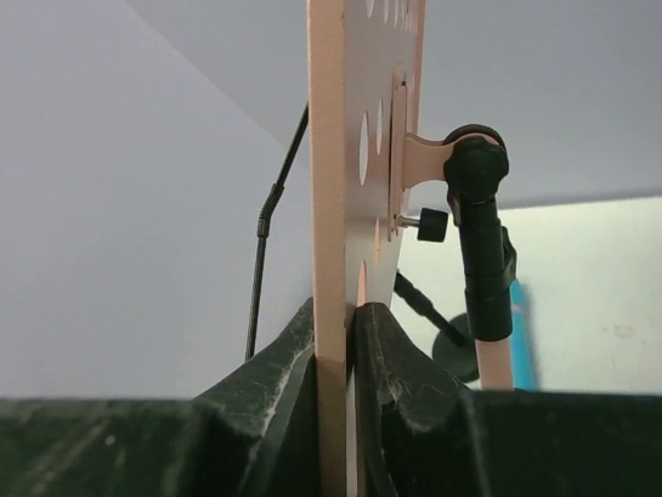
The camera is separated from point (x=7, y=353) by 76.5 cm.
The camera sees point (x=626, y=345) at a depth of 59.2 cm.
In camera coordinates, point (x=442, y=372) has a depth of 9.0 cm.
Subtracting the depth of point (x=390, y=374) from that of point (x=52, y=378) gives 71.3 cm.
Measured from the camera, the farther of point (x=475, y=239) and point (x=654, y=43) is point (x=654, y=43).
